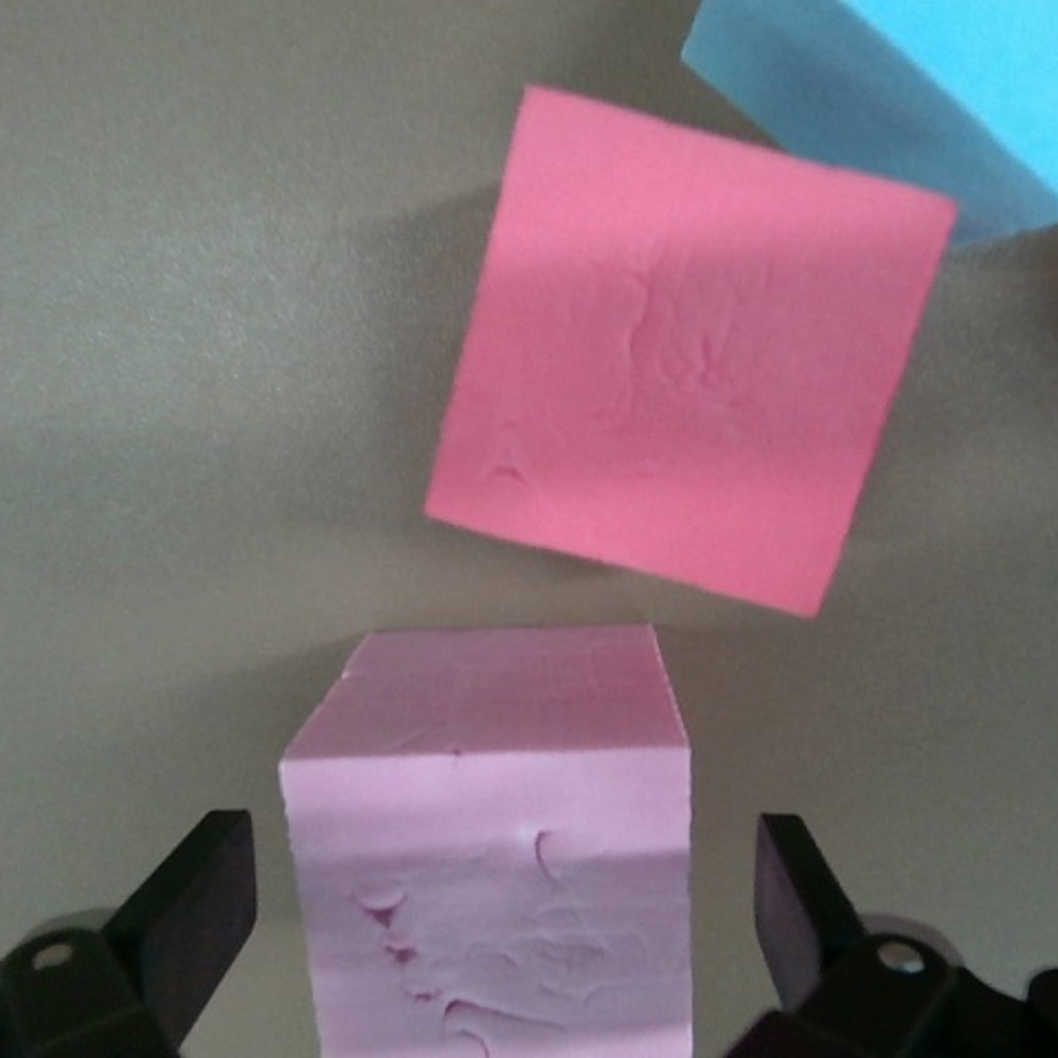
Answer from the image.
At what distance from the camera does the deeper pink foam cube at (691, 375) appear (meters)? 0.117 m
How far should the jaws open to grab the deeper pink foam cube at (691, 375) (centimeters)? 5.9 cm
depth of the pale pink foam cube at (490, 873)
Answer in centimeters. 13.5 cm
